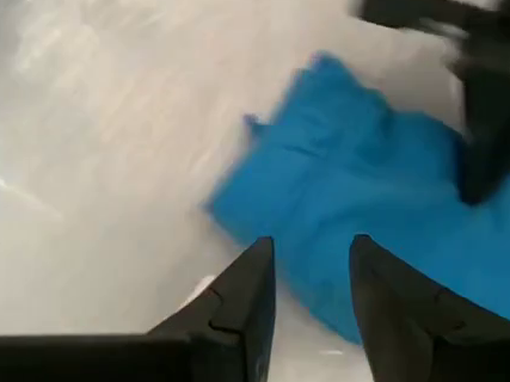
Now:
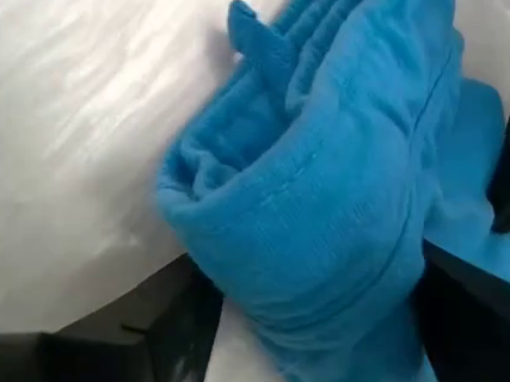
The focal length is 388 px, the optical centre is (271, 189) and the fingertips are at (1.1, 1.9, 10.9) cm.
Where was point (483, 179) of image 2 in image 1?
[437, 169]
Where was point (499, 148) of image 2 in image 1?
[450, 146]
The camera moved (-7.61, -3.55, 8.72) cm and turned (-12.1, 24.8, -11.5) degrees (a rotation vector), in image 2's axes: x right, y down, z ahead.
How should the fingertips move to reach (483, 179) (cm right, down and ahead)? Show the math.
In image 1: (437, 169)
Lens distortion: small
Without the rotation = (437, 169) rotated by (12.1, -24.8, 11.5) degrees = (271, 105)
Shift in x = 271 − 483 = -212 px
Pixels from centre = 271 − 271 = 0 px
Depth = (focal length × move right − pixels from centre × move ahead) ÷ shift = (388 × (-7.61) − 0 × 8.72) ÷ (-212) = (-2952.68 − 0) ÷ (-212) = -2952.68 ÷ (-212) = 13.9 cm
Right of the camera = (x − centre x) × depth ÷ focal length = (483 − 271) × 13.9 ÷ 388 = 7.6 cm
Down from the camera = (y − centre y) × depth ÷ focal length = (179 − 189) × 13.9 ÷ 388 = -0.4 cm
From the fingertips = (right, down, depth) − fingertips = (7.6, -0.4, 13.9) − (1.1, 1.9, 10.9) = (6.5, -2.3, 3.0) cm
Would the fingertips close on that exact spot? no
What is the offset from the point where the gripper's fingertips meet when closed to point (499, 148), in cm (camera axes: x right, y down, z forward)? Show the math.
In image 1: (450, 146)
Lens distortion: small
Without the rotation = (450, 146) rotated by (12.1, -24.8, 11.5) degrees = (287, 86)
Shift in x = 287 − 499 = -212 px
Pixels from centre = 287 − 271 = 16 px
Depth = (focal length × move right − pixels from centre × move ahead) ÷ shift = (388 × (-7.61) − 16 × 8.72) ÷ (-212) = (-2952.68 − 139.52) ÷ (-212) = -3092.2 ÷ (-212) = 14.6 cm
Right of the camera = (x − centre x) × depth ÷ focal length = (499 − 271) × 14.6 ÷ 388 = 8.6 cm
Down from the camera = (y − centre y) × depth ÷ focal length = (148 − 189) × 14.6 ÷ 388 = -1.5 cm
From the fingertips = (right, down, depth) − fingertips = (8.6, -1.5, 14.6) − (1.1, 1.9, 10.9) = (7.5, -3.4, 3.7) cm
Would the fingertips close on that exact spot? no
